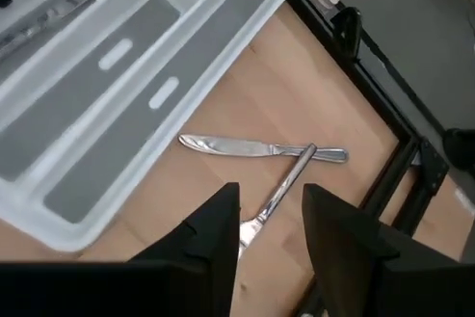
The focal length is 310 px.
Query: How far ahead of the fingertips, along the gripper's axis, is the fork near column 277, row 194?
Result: 0.209 m
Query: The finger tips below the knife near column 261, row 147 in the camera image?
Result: yes
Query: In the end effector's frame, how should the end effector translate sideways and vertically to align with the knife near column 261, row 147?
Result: right 0.006 m and down 0.071 m
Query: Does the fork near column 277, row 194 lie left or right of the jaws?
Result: right
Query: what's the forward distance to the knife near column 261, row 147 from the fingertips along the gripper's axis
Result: 0.233 m
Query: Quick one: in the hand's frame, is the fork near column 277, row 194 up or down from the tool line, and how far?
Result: down 0.116 m
